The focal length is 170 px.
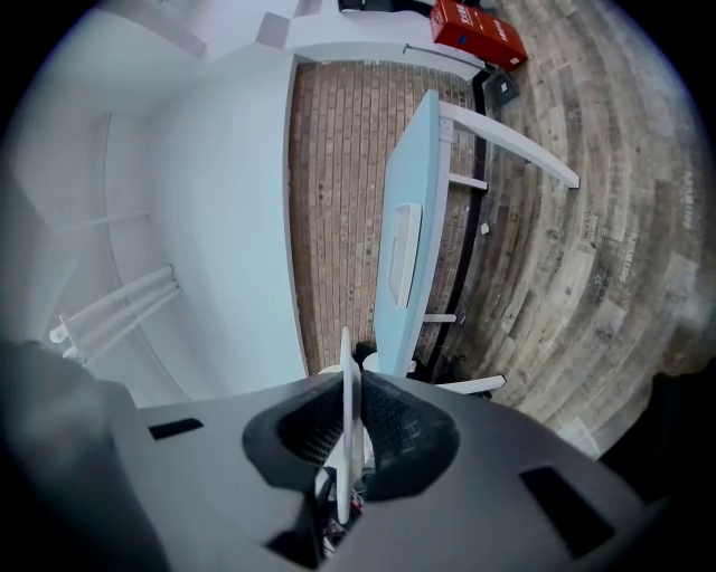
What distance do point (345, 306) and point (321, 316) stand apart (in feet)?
0.827

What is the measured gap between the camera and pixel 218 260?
118.6 centimetres

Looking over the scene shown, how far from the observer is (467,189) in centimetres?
103.6

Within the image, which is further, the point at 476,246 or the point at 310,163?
the point at 476,246

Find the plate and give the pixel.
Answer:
[348,425]

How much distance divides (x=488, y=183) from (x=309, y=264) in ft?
5.027

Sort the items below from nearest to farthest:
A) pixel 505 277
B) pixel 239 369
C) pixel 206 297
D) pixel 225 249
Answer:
pixel 505 277
pixel 225 249
pixel 206 297
pixel 239 369

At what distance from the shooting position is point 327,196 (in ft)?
3.667

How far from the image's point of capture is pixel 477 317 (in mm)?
1140

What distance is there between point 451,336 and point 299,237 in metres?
1.634

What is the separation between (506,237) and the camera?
85.0 centimetres

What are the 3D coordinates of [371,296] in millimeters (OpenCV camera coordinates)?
(123, 56, 1441)

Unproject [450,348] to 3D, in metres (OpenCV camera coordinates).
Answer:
(0.901, 0.563, 1.476)

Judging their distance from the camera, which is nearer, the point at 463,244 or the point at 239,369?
the point at 463,244

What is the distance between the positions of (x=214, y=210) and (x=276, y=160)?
65.2cm

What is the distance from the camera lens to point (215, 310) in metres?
1.383

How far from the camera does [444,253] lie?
125.5 cm

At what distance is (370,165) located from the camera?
1.019m
